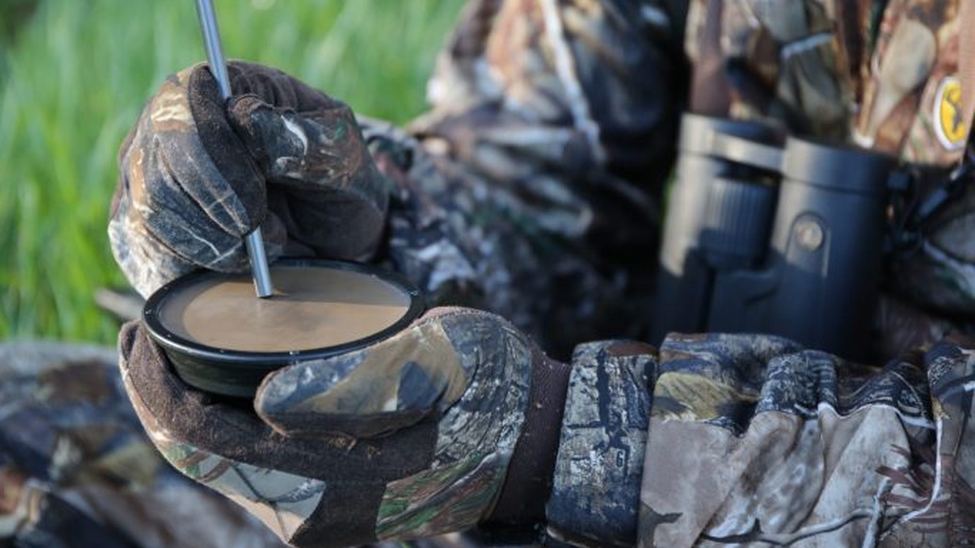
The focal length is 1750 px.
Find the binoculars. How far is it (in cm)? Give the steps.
Position in the image: (771, 237)
Edges: (671, 194), (877, 280)
Size in the image = √((877 - 671)² + (280 - 194)²) = 223 px
Physical size ≈ 9.9 cm
Depth = focal length × physical size / size in the image = 1750 × 9.9 / 223 = 77.7 cm
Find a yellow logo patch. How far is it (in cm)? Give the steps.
Position in the image: (950, 116)
Edges: (947, 77), (952, 150)
Size in the image = √((952 - 947)² + (150 - 77)²) = 73 px
Physical size ≈ 3.1 cm
Depth = focal length × physical size / size in the image = 1750 × 3.1 / 73 = 74.3 cm
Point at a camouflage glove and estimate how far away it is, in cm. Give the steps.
Position in the image: (369, 433)
Edges: (154, 441), (557, 424)
Size in the image = √((557 - 154)² + (441 - 424)²) = 403 px
Physical size ≈ 14.7 cm
Depth = focal length × physical size / size in the image = 1750 × 14.7 / 403 = 63.8 cm
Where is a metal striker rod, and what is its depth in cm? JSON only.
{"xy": [221, 83], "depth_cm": 65.8}
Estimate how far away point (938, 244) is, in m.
0.749
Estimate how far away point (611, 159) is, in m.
0.896
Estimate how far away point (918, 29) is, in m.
0.743
